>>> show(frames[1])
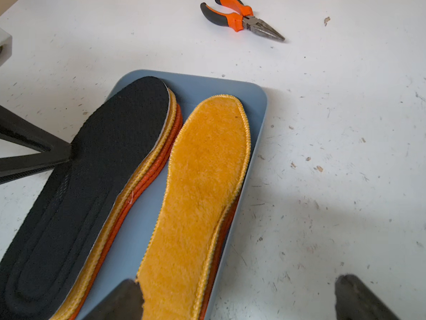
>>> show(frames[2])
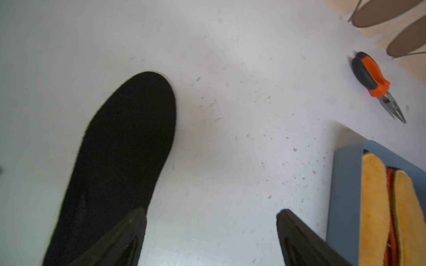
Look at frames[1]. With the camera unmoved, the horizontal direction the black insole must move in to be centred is right.
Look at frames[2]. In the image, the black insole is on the left.
